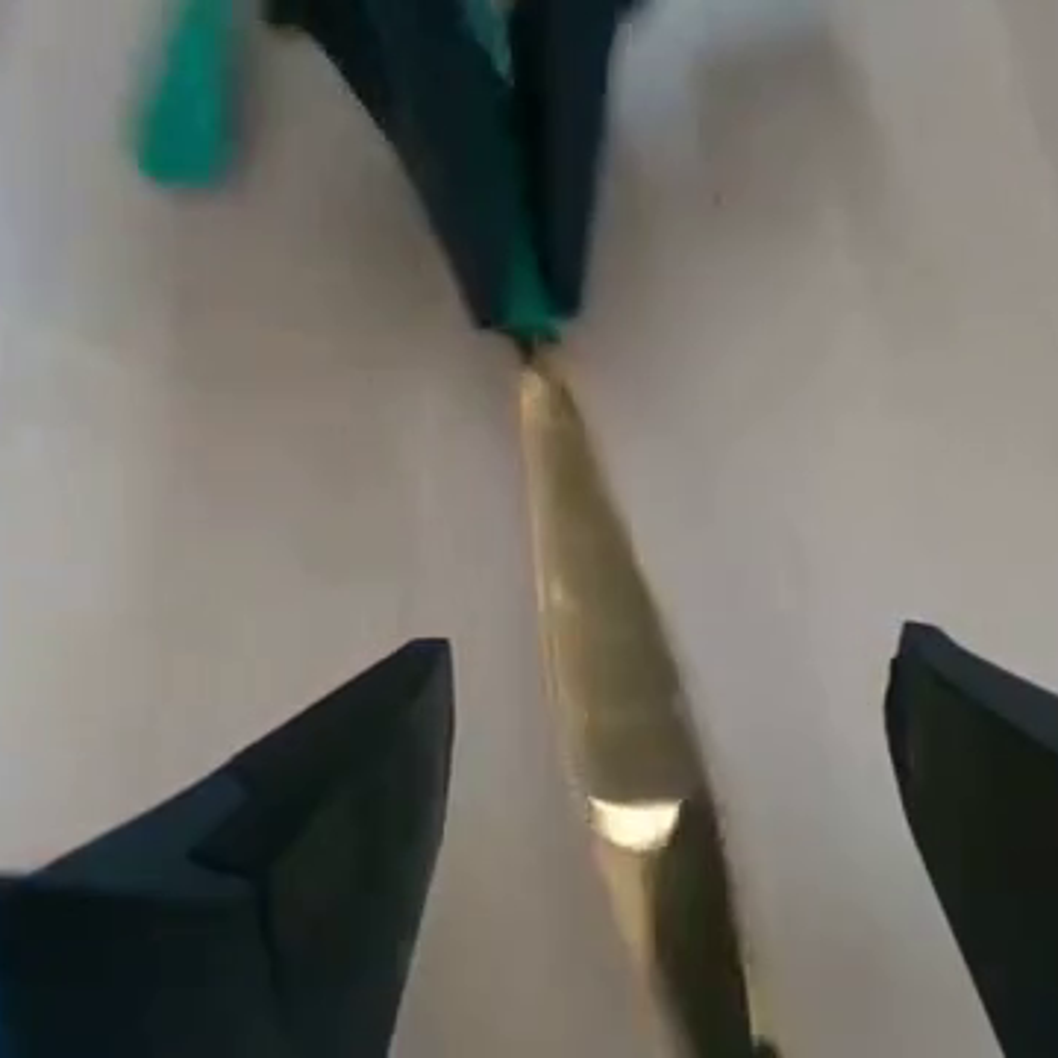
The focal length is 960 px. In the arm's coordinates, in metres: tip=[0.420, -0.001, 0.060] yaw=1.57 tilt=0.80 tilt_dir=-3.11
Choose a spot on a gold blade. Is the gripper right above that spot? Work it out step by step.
Gold blade: pixel (615, 686)
Spot straight below the gripper: (663, 782)
Gap right in the image ≈ -0.008 m
Gap up in the image ≈ 0.016 m
Image right, in the arm's axes = (cos(yaw), sin(yaw)) = (cos(1.57), sin(1.57)) = (0.001, 1.000)
Image up, in the arm's axes = (-sin(yaw), cos(yaw)) = (-1.000, 0.001)
Move = gap right × image right + gap up × image up = -0.008 × (0.001, 1.000) + 0.016 × (-1.000, 0.001) = (-0.016, -0.008) m
Target = tip + move = (0.420, -0.001) + (-0.016, -0.008) = (0.404, -0.009) m
Distance to move = √((-0.016)² + (-0.008)²) = 0.018 m
Lined up (within 0.02 m)? 0.018 < 0.02, so yes
